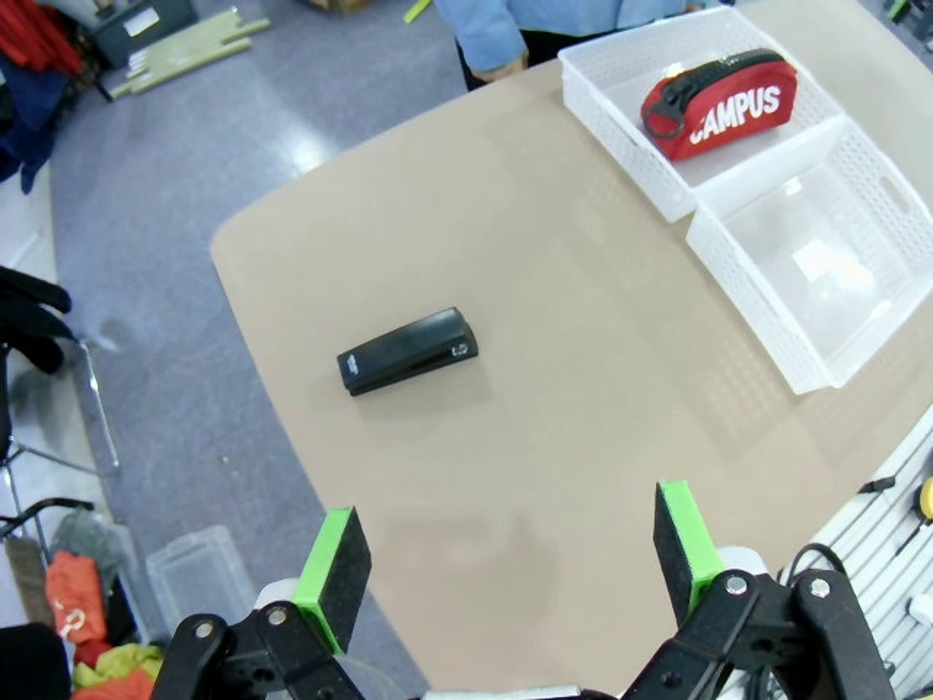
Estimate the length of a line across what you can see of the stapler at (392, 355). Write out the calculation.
Actual span ≈ 11.5 cm
Opposite edges: (341, 373), (471, 329)
Apparent span = √((471 − 341)² + (373 − 329)²) = 137 px
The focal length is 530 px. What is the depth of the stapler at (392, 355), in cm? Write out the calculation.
Distance from the camera = focal length × actual span ÷ apparent span = 530 × 11.5 ÷ 137 = 44.5 cm
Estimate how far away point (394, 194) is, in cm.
52.8
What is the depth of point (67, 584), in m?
1.031
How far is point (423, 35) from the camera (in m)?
1.848
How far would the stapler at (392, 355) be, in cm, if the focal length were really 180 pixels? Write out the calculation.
Distance from the camera = focal length × actual span ÷ apparent span = 180 × 11.5 ÷ 137 = 15.1 cm
